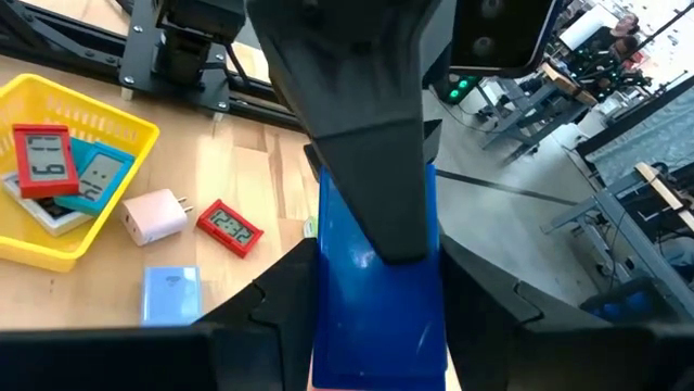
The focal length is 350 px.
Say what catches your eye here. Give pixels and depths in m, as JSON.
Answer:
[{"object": "lavender block", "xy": [171, 293], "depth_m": 0.292}, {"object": "blue block", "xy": [380, 293], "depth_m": 0.094}, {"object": "yellow tray", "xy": [22, 226], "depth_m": 0.282}]

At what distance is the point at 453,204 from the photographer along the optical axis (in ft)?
7.823

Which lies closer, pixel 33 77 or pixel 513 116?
pixel 33 77

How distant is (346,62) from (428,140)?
0.227ft

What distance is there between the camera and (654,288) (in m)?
2.123

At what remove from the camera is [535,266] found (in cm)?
248.5

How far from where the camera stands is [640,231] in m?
2.387

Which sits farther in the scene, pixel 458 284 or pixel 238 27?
pixel 238 27

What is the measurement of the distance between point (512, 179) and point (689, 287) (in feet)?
4.561

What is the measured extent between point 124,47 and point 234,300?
1.609 ft

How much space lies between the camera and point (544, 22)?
0.466ft

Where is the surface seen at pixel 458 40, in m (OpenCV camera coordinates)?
(0.050, -0.068, 0.156)

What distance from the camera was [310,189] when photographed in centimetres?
48.9

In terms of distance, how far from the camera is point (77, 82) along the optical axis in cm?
39.0

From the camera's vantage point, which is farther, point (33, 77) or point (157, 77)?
point (157, 77)

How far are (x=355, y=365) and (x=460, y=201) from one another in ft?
8.207

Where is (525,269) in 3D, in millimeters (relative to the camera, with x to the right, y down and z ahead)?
(1223, 520, 2381)

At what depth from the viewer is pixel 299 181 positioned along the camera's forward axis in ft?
1.595
